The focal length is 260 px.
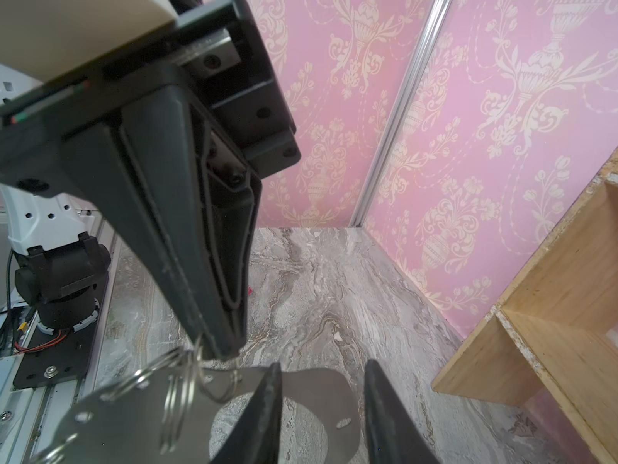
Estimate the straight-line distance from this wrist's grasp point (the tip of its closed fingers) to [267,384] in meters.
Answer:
0.022

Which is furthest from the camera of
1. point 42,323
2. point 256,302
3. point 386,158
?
point 386,158

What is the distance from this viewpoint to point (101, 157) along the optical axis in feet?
0.303

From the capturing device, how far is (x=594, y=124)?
1.490ft

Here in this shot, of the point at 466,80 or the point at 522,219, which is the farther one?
the point at 466,80

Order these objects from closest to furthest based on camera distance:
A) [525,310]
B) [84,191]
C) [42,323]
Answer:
[84,191] < [525,310] < [42,323]

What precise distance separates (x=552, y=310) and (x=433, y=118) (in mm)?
570

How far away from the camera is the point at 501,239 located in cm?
59.7

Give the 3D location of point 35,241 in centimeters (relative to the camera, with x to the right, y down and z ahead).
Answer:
(-33.0, 1.0, 33.4)

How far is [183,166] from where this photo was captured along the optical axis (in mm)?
92

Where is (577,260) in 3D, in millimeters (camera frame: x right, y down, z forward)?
(348, 34, 318)

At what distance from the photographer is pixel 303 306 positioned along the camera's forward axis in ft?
1.897

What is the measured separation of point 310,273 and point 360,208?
369 mm

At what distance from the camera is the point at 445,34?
705mm

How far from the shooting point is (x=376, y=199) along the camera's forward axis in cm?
96.4

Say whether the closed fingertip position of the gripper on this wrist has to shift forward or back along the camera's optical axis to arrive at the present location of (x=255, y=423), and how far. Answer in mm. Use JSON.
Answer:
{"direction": "back", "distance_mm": 27}

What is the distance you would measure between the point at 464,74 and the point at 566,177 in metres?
0.357

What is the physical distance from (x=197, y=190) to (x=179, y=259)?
0.024 meters

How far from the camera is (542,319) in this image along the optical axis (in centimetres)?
37.3

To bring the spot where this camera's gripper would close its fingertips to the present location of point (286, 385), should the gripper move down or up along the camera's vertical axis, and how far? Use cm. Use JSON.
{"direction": "down", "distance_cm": 18.6}

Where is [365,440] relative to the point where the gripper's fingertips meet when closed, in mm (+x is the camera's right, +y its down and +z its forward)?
(82, 244, 297)

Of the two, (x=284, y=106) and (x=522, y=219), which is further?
(x=522, y=219)

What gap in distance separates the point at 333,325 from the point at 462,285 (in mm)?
380

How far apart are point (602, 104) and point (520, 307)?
407mm

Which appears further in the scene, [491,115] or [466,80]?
[466,80]

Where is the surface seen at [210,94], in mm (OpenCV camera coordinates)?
(-41, -54, 111)

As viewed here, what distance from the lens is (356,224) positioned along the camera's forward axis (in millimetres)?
967
